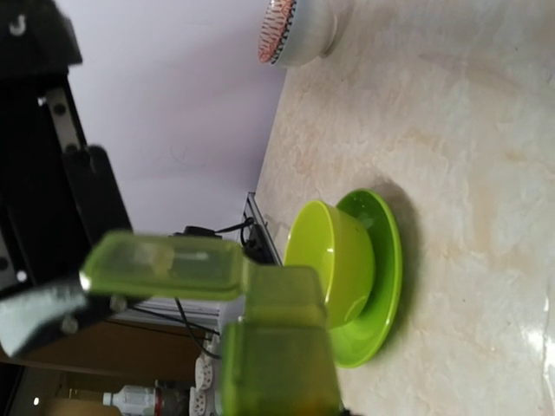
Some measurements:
[request] Which is farther from the spot the photo was taken from, pixel column 478, row 253 or pixel column 339, row 106?
[reply] pixel column 339, row 106
[request] Note to self: check how much farther pixel column 447, row 186 is from the camera than pixel column 271, row 289. Give it in cm. No need to be exact. Spell it out.
[reply] nineteen centimetres
[request] Along the viewing direction, how far away is pixel column 32, row 279, in cm? No need to be exact. Spell it out.
[reply] seventeen centimetres
[request] Compute the norm of the vector from pixel column 32, row 279 to pixel column 271, row 289. Give it in cm. No need to be exact. Spell it out.
[reply] twelve centimetres
[request] Pixel column 55, row 360 or pixel column 379, row 83: which one is nearer the camera?
[reply] pixel column 379, row 83
[request] distance pixel column 379, row 83 and pixel column 447, row 186
Give it in cm. No need to be exact. Spell it out.
[reply] sixteen centimetres
